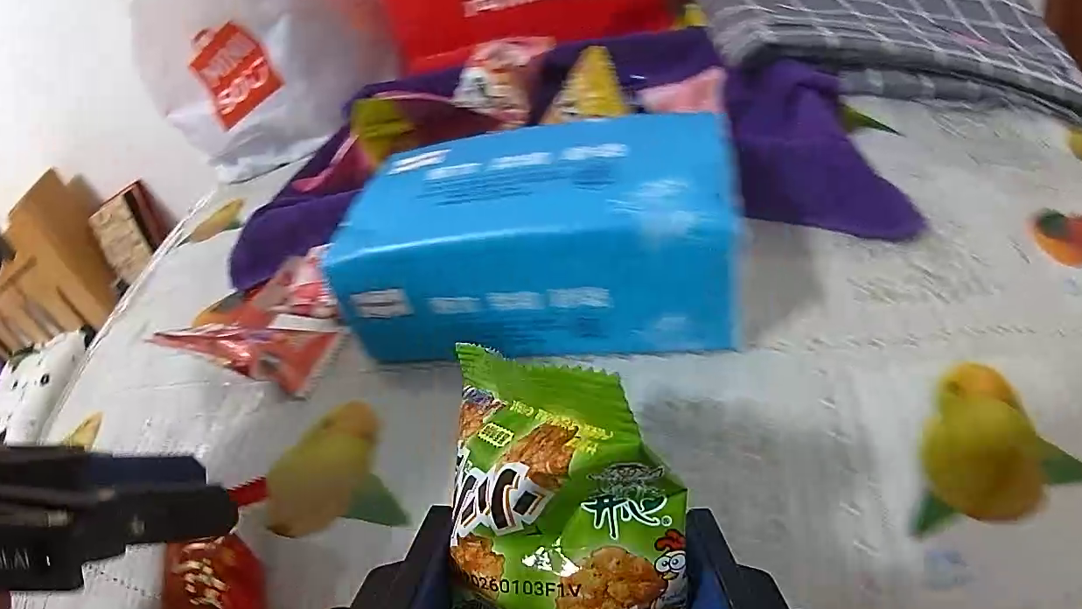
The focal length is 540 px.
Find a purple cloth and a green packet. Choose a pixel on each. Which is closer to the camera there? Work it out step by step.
Purple cloth: pixel (800, 168), depth ≈ 21.5 cm
Green packet: pixel (567, 547), depth ≈ 9.3 cm
Depths: 9.3 < 21.5
Closer: green packet
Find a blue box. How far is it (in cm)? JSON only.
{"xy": [596, 235], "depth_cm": 16.4}
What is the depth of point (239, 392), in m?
0.241
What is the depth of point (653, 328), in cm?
18.9
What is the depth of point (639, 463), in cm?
9.9
